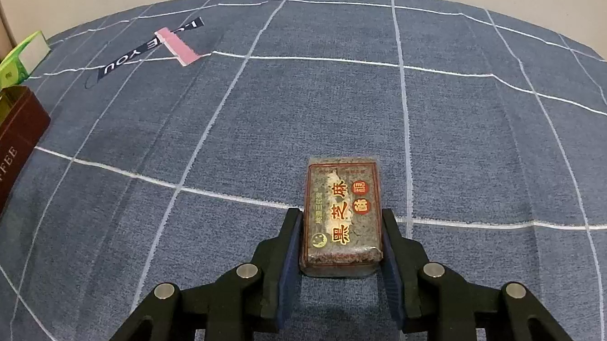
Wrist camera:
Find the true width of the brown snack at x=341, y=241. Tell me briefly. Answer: I'd estimate 3.0cm.
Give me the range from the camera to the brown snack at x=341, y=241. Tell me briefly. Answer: Close to 10.1cm.
